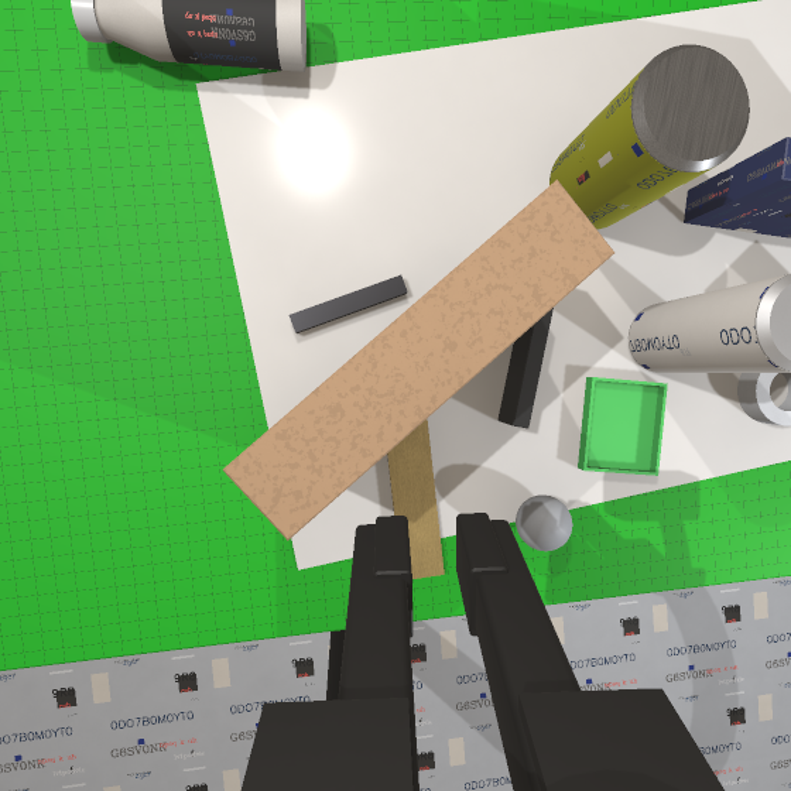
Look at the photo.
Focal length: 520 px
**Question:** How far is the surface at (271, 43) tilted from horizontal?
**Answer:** 51 deg

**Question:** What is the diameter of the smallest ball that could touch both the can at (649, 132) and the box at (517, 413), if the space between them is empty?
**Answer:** 6.5 centimeters

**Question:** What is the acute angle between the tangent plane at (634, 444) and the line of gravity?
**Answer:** 90 deg

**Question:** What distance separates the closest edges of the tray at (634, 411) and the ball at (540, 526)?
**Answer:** 3.0 centimeters

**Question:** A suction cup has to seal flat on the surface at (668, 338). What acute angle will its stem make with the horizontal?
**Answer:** 0 deg

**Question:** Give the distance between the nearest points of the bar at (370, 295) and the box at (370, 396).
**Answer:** 1.2 centimeters

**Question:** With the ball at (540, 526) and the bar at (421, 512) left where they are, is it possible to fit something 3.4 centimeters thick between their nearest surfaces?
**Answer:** yes

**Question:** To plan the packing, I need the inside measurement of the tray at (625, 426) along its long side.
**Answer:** 6.6 centimeters

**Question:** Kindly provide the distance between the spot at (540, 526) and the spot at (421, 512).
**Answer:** 8.5 centimeters

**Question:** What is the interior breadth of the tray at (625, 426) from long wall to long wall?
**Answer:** 5.5 centimeters

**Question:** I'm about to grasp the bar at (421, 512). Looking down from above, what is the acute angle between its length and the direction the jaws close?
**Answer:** 85 deg

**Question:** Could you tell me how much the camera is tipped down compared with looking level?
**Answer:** 84 deg

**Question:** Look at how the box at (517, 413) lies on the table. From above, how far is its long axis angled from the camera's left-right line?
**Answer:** 79 deg

